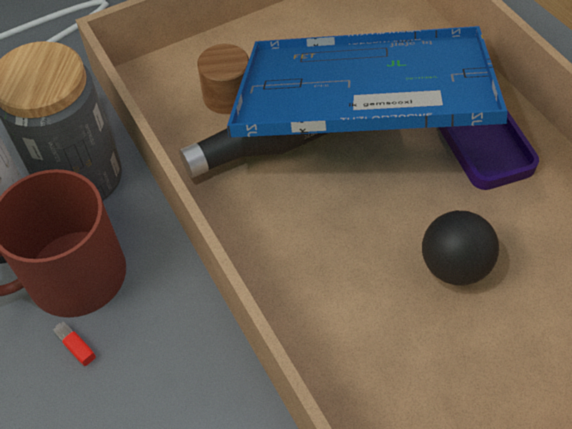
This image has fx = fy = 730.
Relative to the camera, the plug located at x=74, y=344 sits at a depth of 628 mm.
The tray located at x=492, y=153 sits 743 mm from the camera.
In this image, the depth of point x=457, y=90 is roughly 651 mm.
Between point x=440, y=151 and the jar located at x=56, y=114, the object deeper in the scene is point x=440, y=151.
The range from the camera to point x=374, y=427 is 593 mm.
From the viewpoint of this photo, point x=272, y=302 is 657 mm away.
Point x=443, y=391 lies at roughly 608 mm from the camera.
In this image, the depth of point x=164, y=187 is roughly 704 mm.
